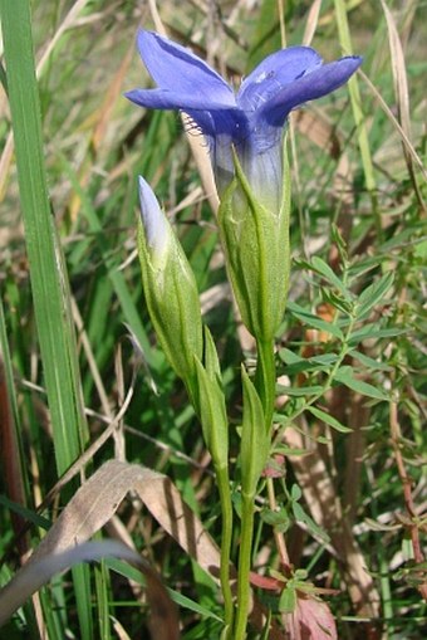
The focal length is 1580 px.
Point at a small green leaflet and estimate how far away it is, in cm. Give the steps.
Pixel: (314, 321)
Edge pixels: (288, 306), (342, 336)
Apparent span = √((342 - 288)² + (336 - 306)²) = 62 px
Real span ≈ 1.1 cm
Depth = focal length × real span / apparent span = 1580 × 1.1 / 62 = 28.0 cm
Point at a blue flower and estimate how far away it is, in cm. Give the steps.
Pixel: (239, 108)
Edge pixels: (131, 91), (337, 88)
Apparent span = √((337 - 131)² + (91 - 88)²) = 206 px
Real span ≈ 3.2 cm
Depth = focal length × real span / apparent span = 1580 × 3.2 / 206 = 24.5 cm
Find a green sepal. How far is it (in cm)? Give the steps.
Pixel: (256, 253)
Edge pixels: (234, 155), (264, 341)
Apparent span = √((264 - 234)² + (341 - 155)²) = 188 px
Real span ≈ 2.9 cm
Depth = focal length × real span / apparent span = 1580 × 2.9 / 188 = 24.4 cm
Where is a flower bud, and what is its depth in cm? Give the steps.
Pixel: (168, 289)
Edge pixels: (141, 179), (191, 392)
Apparent span = √((191 - 141)² + (392 - 179)²) = 219 px
Real span ≈ 3.5 cm
Depth = focal length × real span / apparent span = 1580 × 3.5 / 219 = 25.3 cm
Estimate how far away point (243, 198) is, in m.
0.24
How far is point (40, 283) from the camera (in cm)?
27.7
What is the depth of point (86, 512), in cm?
26.5
